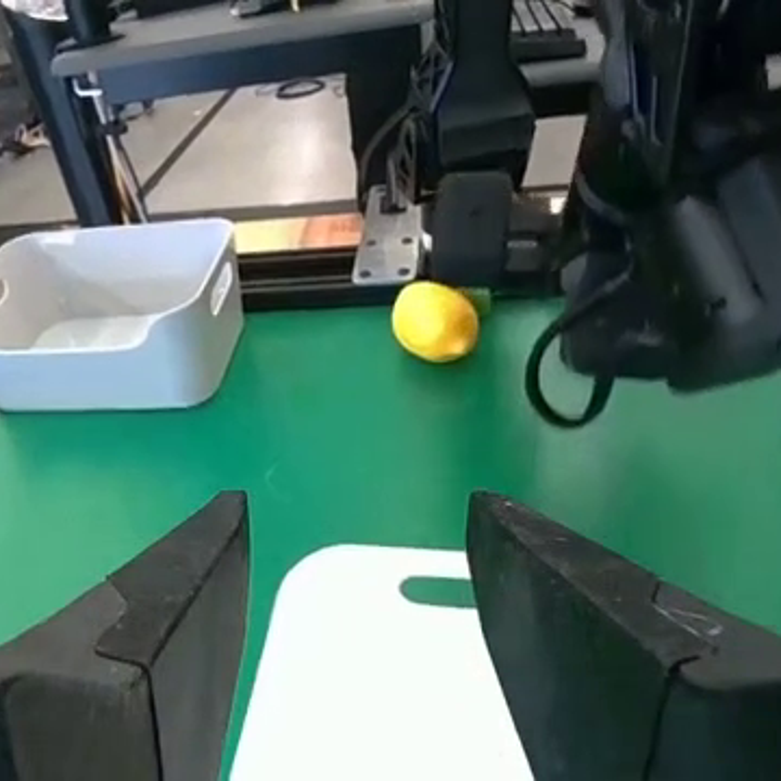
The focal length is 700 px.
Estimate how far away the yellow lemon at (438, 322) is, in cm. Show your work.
Real span ~ 5.7 cm
Endpoints: (391, 322), (478, 322)
Span in the image = 478 - 391 = 87 px
Depth = focal length * real span / span in the image = 700 * 5.7 / 87 = 45.9 cm
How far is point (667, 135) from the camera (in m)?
0.22
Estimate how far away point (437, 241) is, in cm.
36.4
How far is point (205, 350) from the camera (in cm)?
47.2
